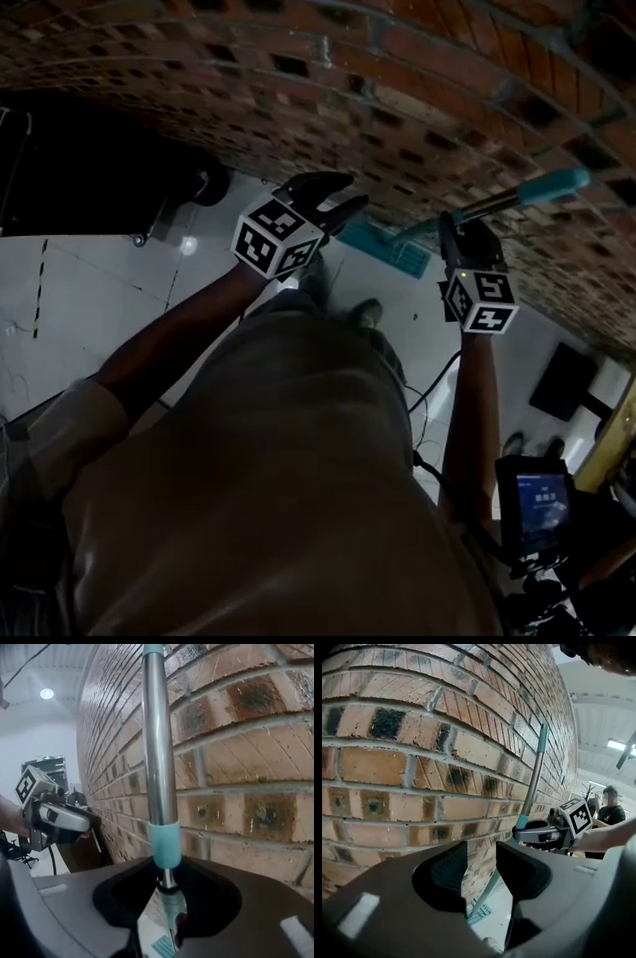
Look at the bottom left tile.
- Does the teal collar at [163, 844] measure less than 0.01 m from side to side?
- nope
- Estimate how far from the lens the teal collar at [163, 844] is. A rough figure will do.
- approximately 0.08 m
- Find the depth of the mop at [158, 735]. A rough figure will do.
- approximately 0.07 m
